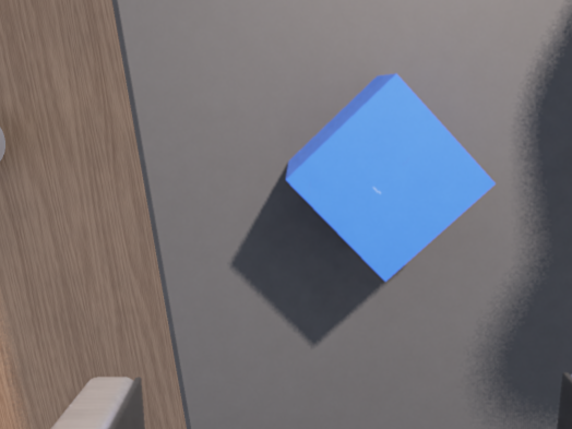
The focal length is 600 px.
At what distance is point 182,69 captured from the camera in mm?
162

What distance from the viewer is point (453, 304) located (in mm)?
174

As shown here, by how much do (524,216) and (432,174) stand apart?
1.98 inches

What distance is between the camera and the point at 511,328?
17.5 cm

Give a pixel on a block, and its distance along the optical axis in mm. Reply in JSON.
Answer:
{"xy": [386, 175], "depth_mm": 133}

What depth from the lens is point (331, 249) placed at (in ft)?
0.561

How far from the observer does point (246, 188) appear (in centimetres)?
16.8

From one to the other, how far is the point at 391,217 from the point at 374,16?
0.188 ft

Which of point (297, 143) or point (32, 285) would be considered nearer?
point (297, 143)

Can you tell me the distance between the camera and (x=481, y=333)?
0.175 m

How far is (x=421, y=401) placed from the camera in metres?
0.181

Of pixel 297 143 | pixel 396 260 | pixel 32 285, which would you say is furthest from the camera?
pixel 32 285

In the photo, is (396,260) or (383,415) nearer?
(396,260)

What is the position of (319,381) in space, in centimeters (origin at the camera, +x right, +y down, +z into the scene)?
(1.0, 5.0, 18.0)

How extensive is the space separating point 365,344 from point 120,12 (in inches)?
4.52

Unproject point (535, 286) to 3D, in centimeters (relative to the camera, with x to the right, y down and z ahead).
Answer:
(7.2, 2.1, 17.2)

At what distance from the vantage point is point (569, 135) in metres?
0.163

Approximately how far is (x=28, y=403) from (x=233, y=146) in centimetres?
96.7
